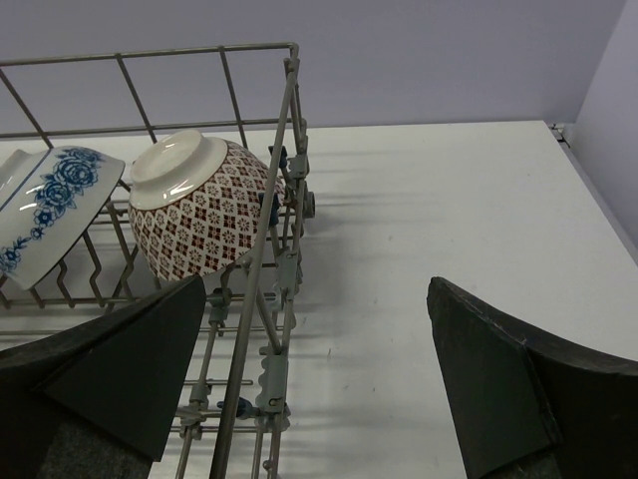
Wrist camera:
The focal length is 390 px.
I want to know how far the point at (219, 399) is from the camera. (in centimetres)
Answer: About 27.2cm
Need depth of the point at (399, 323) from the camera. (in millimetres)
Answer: About 314mm
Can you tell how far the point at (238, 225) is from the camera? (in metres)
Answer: About 0.243m
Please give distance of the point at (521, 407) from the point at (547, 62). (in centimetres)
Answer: About 49.9cm
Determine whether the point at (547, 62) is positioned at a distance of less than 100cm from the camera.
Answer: Yes
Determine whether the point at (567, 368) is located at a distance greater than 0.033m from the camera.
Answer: Yes
